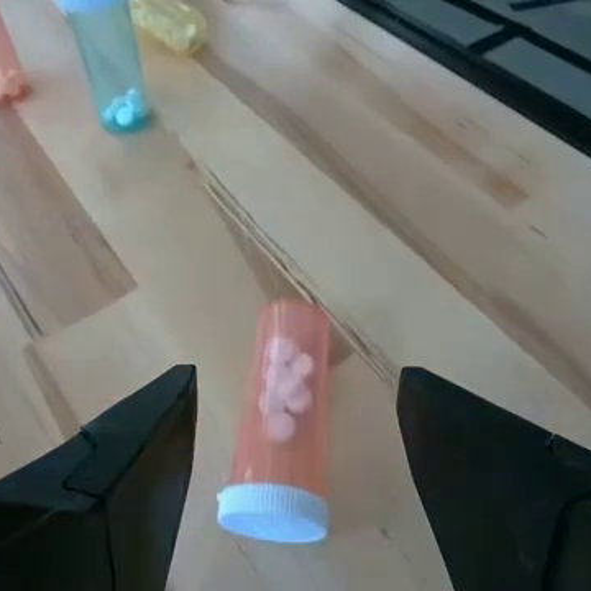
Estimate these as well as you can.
Prompt: Is the yellow bottle at 181,30 beyond where the jaws end up after a 400 millimetres advance along their pointing direction? (Y/N)
Response: N

Prompt: pointing at the yellow bottle at 181,30: required horizontal and vertical move
A rough figure will do.
Response: 50 millimetres to the left and 92 millimetres up, then it's aligned.

Prompt: How far must I translate sideways so my jaws align with the pink medicine bottle at 273,498? A rough figure will do.
Response: Probably 7 millimetres to the left.

